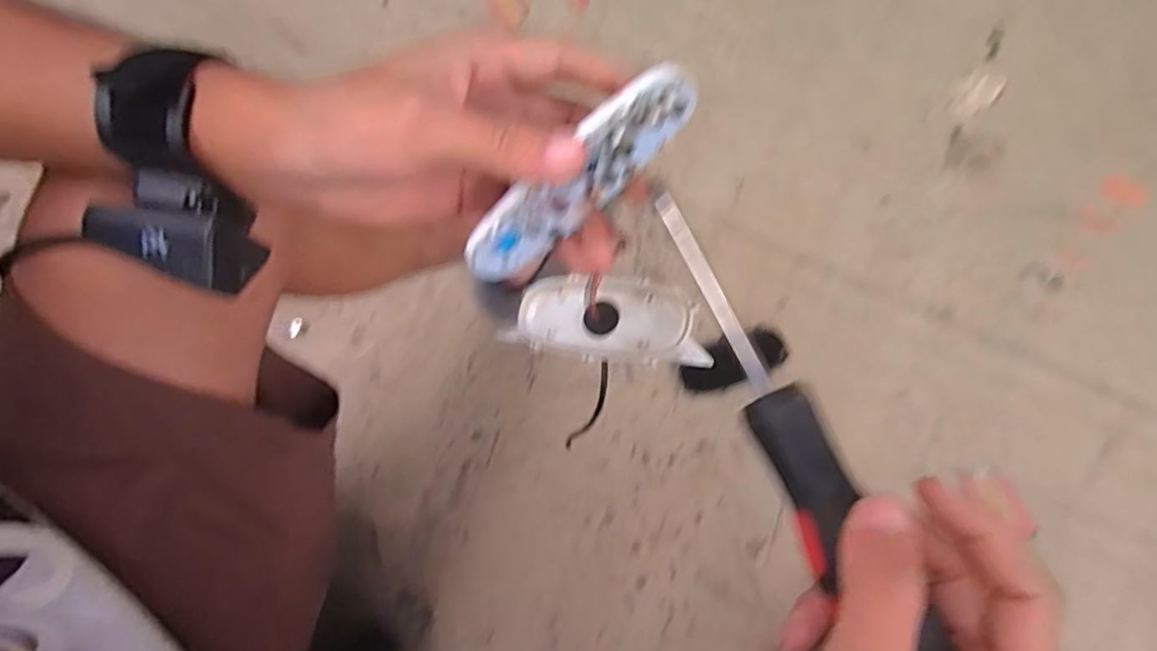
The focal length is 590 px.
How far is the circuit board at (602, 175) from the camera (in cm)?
24.5
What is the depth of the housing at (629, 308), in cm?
38.8
